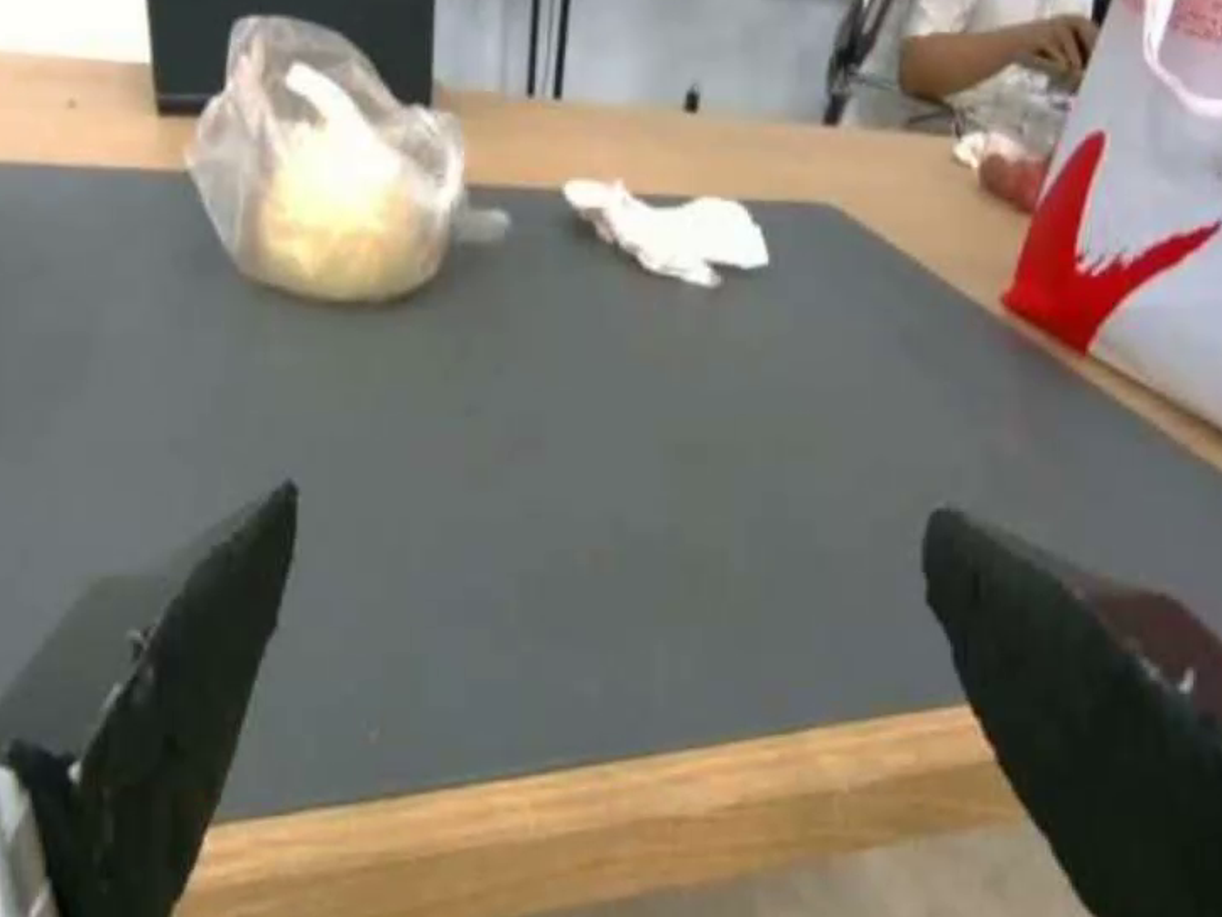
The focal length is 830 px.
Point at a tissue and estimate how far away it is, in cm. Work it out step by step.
Position in the image: (672, 233)
Edges: (585, 221), (766, 252)
Size in pixels = √((766 − 585)² + (252 − 221)²) = 184 px
Physical size ≈ 10.3 cm
Depth = focal length × physical size / size in pixels = 830 × 10.3 / 184 = 46.5 cm
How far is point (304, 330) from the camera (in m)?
0.35
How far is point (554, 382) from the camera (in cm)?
34.3
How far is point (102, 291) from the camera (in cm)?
35.7
